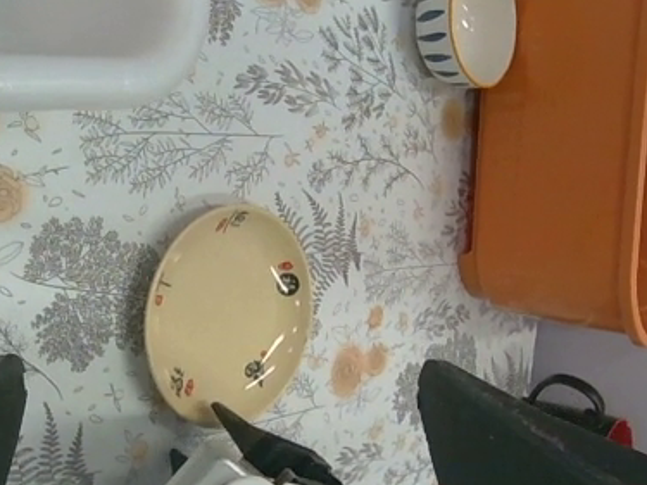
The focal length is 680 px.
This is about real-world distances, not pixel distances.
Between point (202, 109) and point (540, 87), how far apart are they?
1.099 feet

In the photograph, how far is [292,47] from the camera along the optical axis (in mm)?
502

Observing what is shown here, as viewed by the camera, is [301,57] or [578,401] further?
[578,401]

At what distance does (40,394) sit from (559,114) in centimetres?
48.6

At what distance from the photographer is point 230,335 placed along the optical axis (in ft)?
1.54

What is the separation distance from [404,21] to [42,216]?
1.232 ft

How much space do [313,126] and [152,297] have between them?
7.71 inches

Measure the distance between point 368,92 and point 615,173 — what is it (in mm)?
209

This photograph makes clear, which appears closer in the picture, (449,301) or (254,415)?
(254,415)

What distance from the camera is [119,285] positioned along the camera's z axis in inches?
15.67

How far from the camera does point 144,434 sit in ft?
1.37

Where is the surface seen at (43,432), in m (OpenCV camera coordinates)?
(-0.159, 0.108, 0.362)

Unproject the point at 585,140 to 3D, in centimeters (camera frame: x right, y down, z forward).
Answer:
(21.6, -8.3, 60.5)

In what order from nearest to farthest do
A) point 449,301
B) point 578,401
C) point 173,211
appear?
point 173,211
point 449,301
point 578,401

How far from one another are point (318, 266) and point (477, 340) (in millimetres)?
280

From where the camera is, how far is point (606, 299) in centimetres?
59.9

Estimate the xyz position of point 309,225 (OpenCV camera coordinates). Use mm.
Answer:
(-12, -13, 528)

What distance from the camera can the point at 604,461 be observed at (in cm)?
9.2

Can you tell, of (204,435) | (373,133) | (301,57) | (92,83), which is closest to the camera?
(92,83)

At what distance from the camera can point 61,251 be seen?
36.7 centimetres

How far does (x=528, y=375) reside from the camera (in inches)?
33.62

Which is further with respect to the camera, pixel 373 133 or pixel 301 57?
pixel 373 133

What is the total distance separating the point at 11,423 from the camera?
13.2 cm
